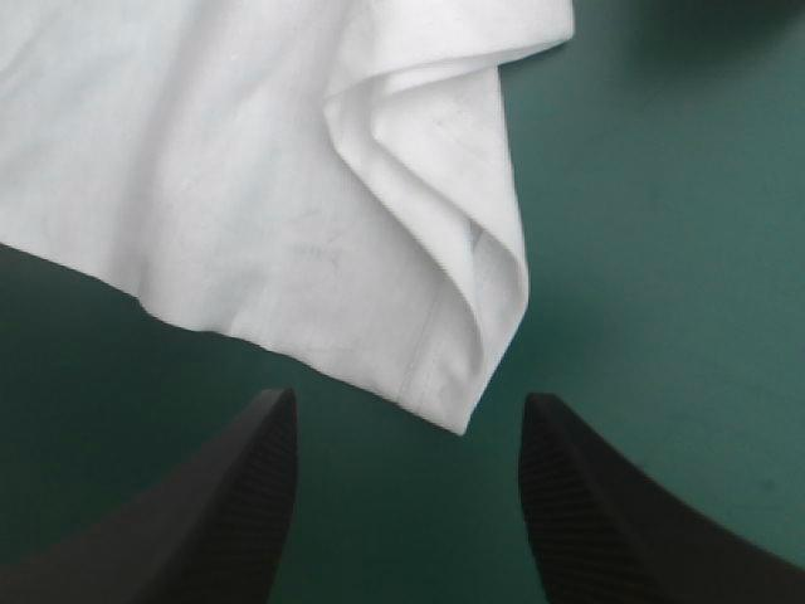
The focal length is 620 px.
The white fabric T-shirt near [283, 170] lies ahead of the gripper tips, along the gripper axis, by 7 centimeters.
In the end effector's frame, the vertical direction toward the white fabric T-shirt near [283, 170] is up.
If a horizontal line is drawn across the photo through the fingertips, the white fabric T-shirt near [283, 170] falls above it.
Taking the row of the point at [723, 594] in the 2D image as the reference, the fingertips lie above it.
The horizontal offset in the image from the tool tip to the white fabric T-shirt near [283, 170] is 3 centimeters to the left.
